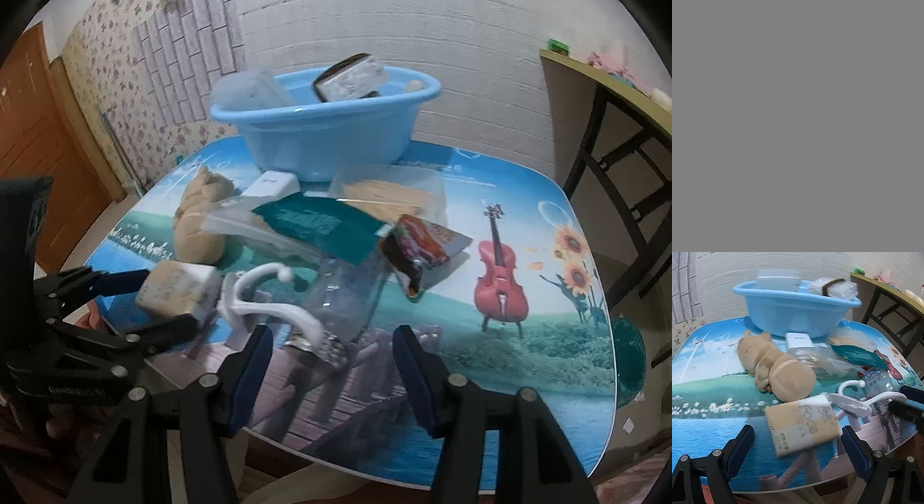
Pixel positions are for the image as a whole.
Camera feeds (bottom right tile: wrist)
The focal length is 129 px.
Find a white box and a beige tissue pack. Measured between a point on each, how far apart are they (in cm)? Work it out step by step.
White box: pixel (798, 339), depth ≈ 17.7 cm
Beige tissue pack: pixel (802, 425), depth ≈ 10.5 cm
Offset across the image ≈ 10.5 cm
Depth offset = 17.7 − 10.5 = 7.2 cm
Straight-line distance = √(offset across the image² + depth offset²) = √(10.5² + 7.2²) = 12.7 cm
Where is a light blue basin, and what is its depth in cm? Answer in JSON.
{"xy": [794, 309], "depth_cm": 15.1}
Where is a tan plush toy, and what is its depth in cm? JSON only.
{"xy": [775, 368], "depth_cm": 11.7}
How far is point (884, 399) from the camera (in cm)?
13.0
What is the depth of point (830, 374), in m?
0.156
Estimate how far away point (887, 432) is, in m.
0.134
